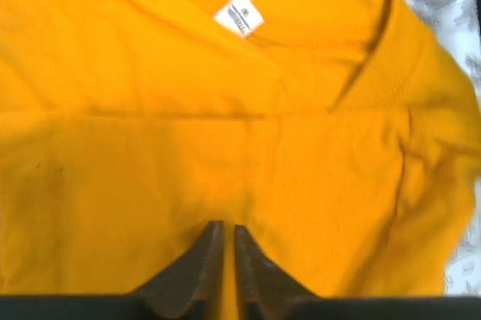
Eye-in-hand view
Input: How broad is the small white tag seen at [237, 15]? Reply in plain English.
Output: About 1.4 cm across.
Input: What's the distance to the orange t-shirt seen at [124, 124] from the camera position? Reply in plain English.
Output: Somewhere near 14.3 cm.
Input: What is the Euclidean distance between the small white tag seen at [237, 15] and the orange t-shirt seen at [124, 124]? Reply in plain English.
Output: Roughly 6.4 cm in a straight line.
